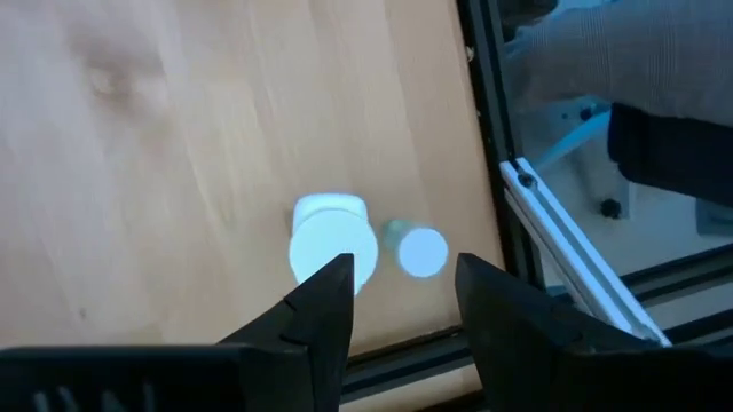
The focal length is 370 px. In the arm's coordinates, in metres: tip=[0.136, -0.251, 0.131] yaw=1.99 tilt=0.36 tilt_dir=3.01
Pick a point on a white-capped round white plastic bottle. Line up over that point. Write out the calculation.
White-capped round white plastic bottle: pixel (332, 228)
Spot straight below the gripper: (368, 247)
Offset right in the picture ≈ -0.016 m
Offset up in the picture ≈ 0.009 m
Picture right, in the arm's axes = (cos(yaw), sin(yaw)) = (cos(1.99), sin(1.99)) = (-0.407, 0.913)
Picture up, in the arm's axes = (-sin(yaw), cos(yaw)) = (-0.913, -0.407)
Move = offset right * picture right + offset up * picture up = -0.016 * (-0.407, 0.913) + 0.009 * (-0.913, -0.407) = (-0.002, -0.018) m
New position = tip + move = (0.136, -0.251) + (-0.002, -0.018) = (0.134, -0.269) m
Length of the move = sqrt((-0.002)^2 + (-0.018)^2) = 0.018 m
Already lined up (within 0.02 m)? 0.018 < 0.02, so yes
